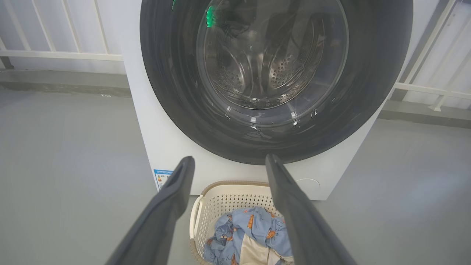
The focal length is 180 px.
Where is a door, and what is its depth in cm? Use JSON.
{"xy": [166, 92], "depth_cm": 36.5}
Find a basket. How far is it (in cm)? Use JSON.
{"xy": [221, 198], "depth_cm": 52.6}
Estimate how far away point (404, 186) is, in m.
0.73
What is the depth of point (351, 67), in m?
0.35
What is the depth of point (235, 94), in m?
0.45
